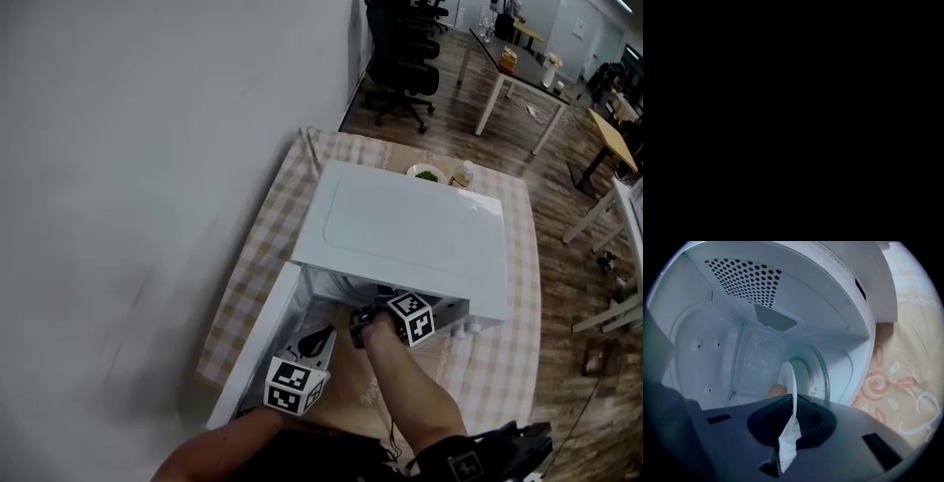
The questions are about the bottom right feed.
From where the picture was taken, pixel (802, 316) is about 8.3 centimetres away.
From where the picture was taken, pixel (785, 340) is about 25.9 centimetres away.
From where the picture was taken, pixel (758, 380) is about 26.7 centimetres away.
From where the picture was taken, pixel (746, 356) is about 23.3 centimetres away.
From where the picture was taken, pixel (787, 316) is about 9.4 centimetres away.
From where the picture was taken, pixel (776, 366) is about 28.1 centimetres away.
